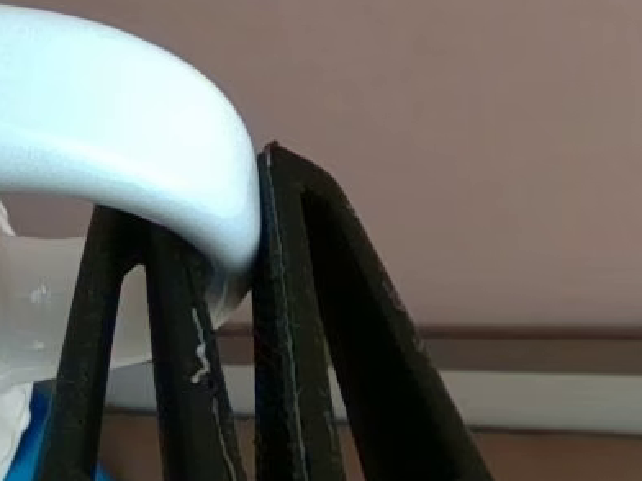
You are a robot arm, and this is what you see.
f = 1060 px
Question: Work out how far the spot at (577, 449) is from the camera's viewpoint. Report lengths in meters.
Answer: I'd estimate 0.542 m.

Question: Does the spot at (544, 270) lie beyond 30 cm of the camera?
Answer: yes

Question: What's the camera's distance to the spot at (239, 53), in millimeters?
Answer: I'd say 378 mm.

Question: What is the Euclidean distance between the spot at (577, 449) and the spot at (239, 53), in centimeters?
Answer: Around 28.0 cm.

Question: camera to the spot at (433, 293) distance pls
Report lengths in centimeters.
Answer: 48.8 cm, roughly.

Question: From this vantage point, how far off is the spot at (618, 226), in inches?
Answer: Around 16.5 in.

